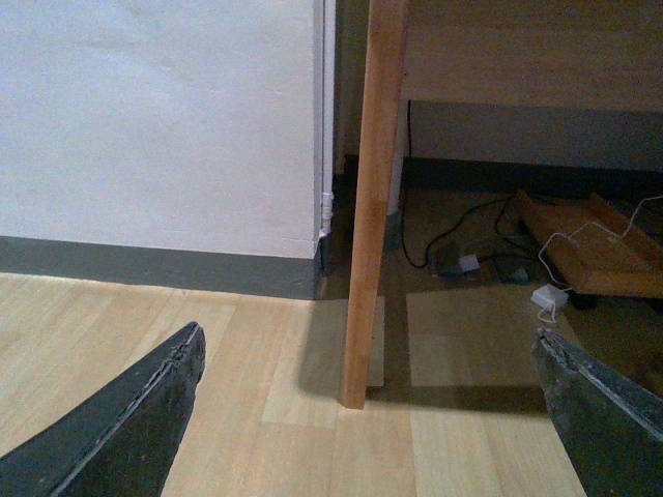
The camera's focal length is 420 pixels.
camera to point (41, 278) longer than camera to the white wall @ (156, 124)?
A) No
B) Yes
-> B
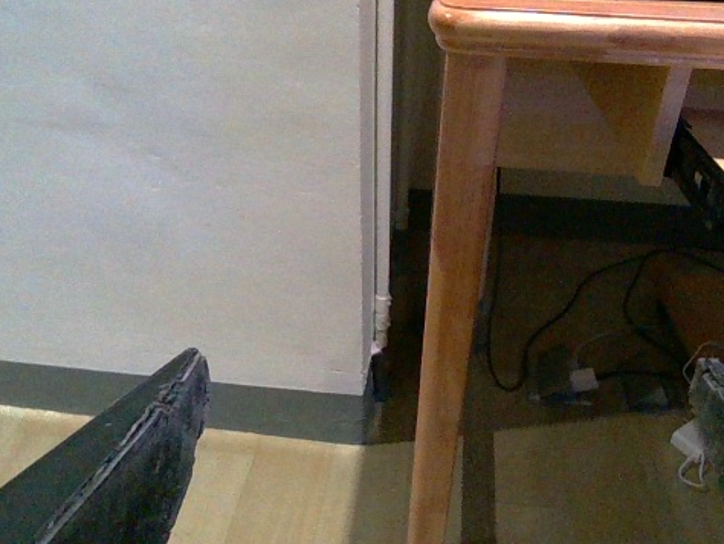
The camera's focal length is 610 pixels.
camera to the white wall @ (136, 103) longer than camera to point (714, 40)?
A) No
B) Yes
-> B
